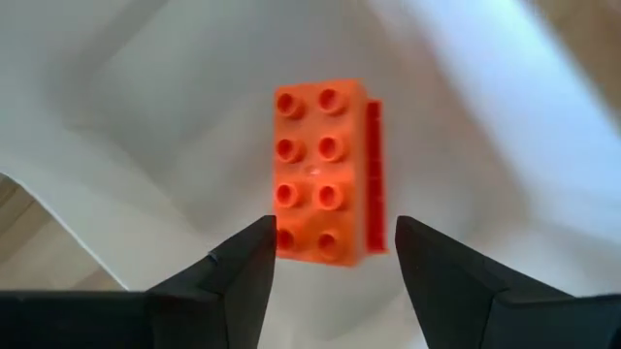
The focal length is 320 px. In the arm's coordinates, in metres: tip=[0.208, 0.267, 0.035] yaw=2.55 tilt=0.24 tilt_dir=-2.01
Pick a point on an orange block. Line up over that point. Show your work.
Orange block: at (328, 174)
Where the gripper would land: (341, 231)
Error right in the picture ≈ -0.005 m
Error up in the picture ≈ 0.021 m
Picture right, in the arm's axes = (cos(yaw), sin(yaw)) = (cos(2.55), sin(2.55)) = (-0.830, 0.558)
Picture up, in the arm's axes = (-sin(yaw), cos(yaw)) = (-0.558, -0.830)
Move = error right × picture right + error up × picture up = -0.005 × (-0.830, 0.558) + 0.021 × (-0.558, -0.830) = (-0.008, -0.020) m
Target = tip + move = (0.208, 0.267) + (-0.008, -0.020) = (0.200, 0.247) m
Length of the move = √((-0.008)² + (-0.020)²) = 0.022 m
Lined up to begin with (within 0.02 m)? 0.022 ≥ 0.02, so no
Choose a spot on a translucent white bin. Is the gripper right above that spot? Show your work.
Translucent white bin: at (141, 79)
Where the gripper would land: (341, 231)
Error right in the picture ≈ -0.092 m
Error up in the picture ≈ 0.061 m
Picture right, in the arm's axes = (cos(yaw), sin(yaw)) = (cos(2.55), sin(2.55)) = (-0.830, 0.558)
Picture up, in the arm's axes = (-sin(yaw), cos(yaw)) = (-0.558, -0.830)
Move = error right × picture right + error up × picture up = -0.092 × (-0.830, 0.558) + 0.061 × (-0.558, -0.830) = (0.042, -0.102) m
Target = tip + move = (0.208, 0.267) + (0.042, -0.102) = (0.250, 0.165) m
Length of the move = √(0.042² + (-0.102)²) = 0.110 m
Lined up (within 0.02 m)? 0.110 ≥ 0.02, so no
